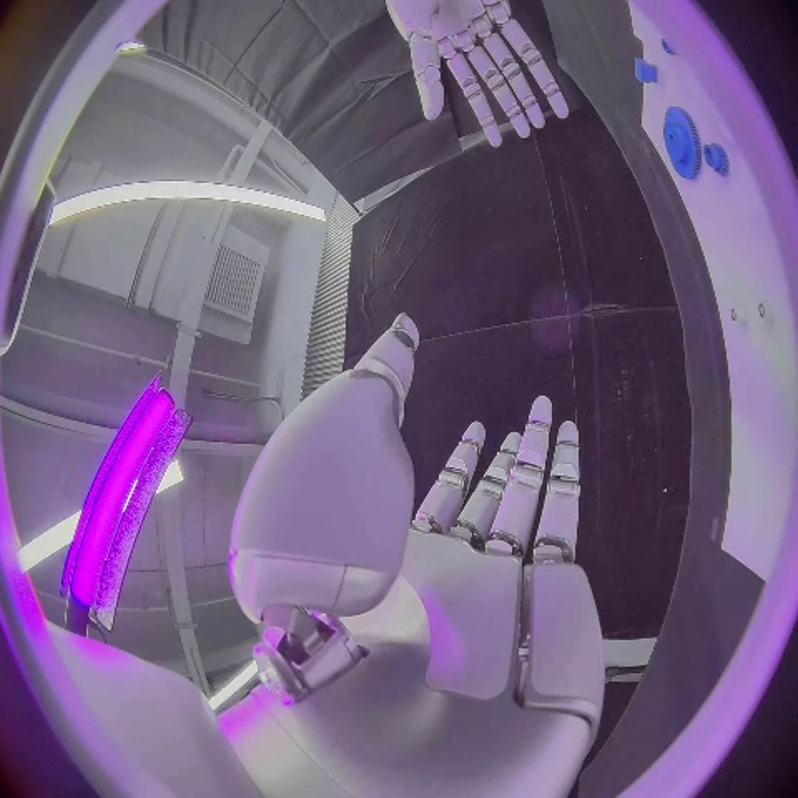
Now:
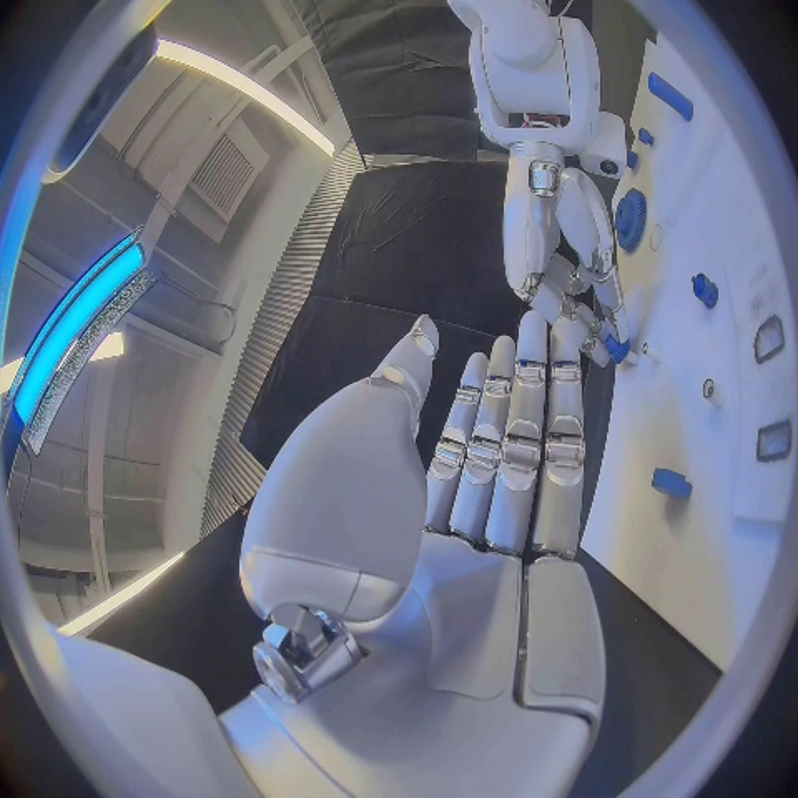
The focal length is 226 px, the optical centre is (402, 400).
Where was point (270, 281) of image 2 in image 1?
[305, 360]
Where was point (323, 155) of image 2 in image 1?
[317, 223]
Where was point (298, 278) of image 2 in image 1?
[330, 346]
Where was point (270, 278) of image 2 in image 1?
[304, 357]
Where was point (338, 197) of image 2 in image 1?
[343, 254]
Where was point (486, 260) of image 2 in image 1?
[509, 244]
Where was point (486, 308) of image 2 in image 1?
[526, 294]
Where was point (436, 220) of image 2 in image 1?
[445, 229]
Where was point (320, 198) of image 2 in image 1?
[327, 263]
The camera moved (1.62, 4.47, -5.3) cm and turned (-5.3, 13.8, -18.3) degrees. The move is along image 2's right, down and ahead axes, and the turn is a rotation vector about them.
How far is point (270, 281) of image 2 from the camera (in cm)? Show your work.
Same point in image 1: (305, 360)
Lens distortion: too large to triangulate
Depth by eye ≈ 153.8 cm
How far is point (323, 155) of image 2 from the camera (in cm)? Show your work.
Same point in image 1: (317, 223)
Lens distortion: too large to triangulate
Depth by eye ≈ 159.2 cm
